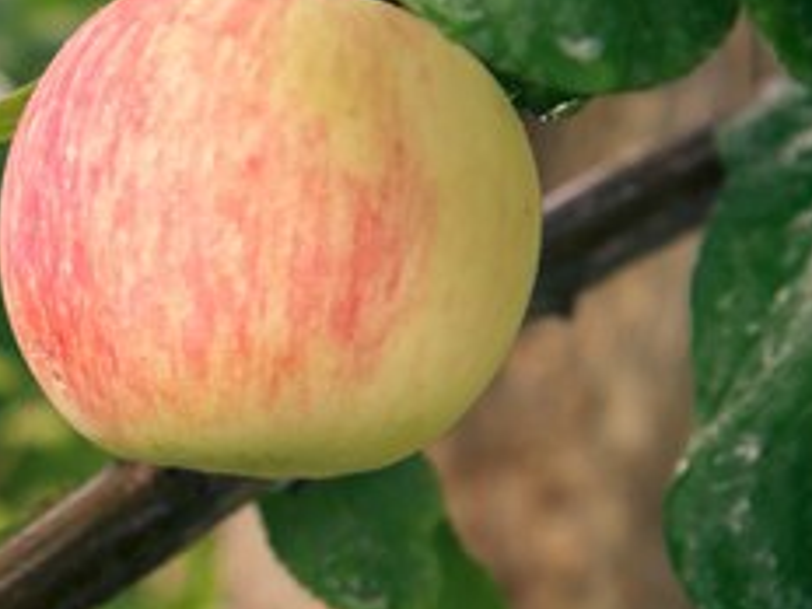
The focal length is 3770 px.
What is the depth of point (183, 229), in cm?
47.3
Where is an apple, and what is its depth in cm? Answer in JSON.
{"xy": [264, 225], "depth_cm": 46.9}
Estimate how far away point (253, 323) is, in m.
0.470
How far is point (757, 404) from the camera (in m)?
0.563
